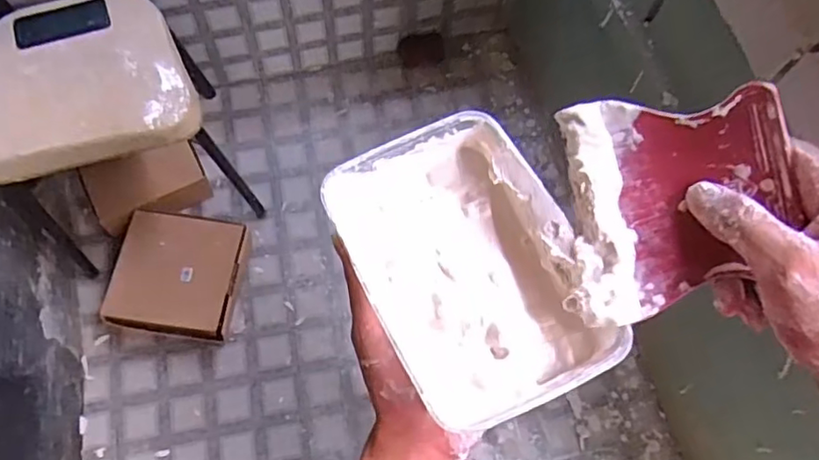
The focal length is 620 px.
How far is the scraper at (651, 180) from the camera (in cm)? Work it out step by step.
Endpoints: (574, 212), (805, 213)
Physical span ≈ 11.7 cm
Span in pixels = √((805 - 574)² + (213 - 212)²) = 231 px
Depth = focal length × physical span / span in pixels = 620 × 11.7 / 231 = 31.4 cm
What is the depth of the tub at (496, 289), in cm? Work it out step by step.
Endpoints: (403, 135), (547, 403)
Physical span ≈ 17.2 cm
Span in pixels = √((547 - 403)² + (403 - 135)²) = 304 px
Depth = focal length × physical span / span in pixels = 620 × 17.2 / 304 = 35.1 cm
